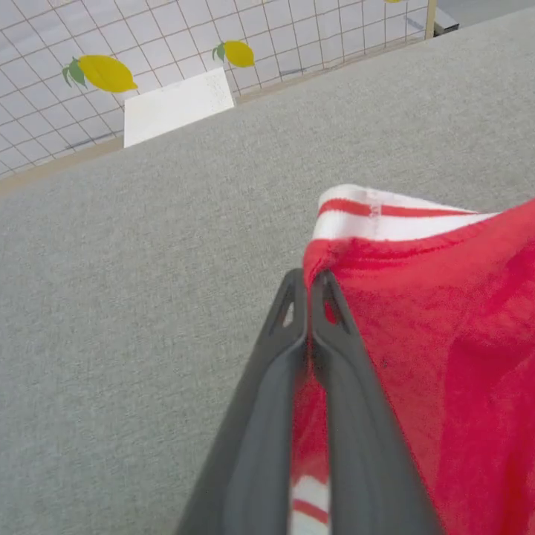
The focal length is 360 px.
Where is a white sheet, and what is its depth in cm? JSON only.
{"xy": [178, 105], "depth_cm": 70.1}
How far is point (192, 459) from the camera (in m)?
0.164
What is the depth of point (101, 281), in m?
0.228
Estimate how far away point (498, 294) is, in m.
0.157
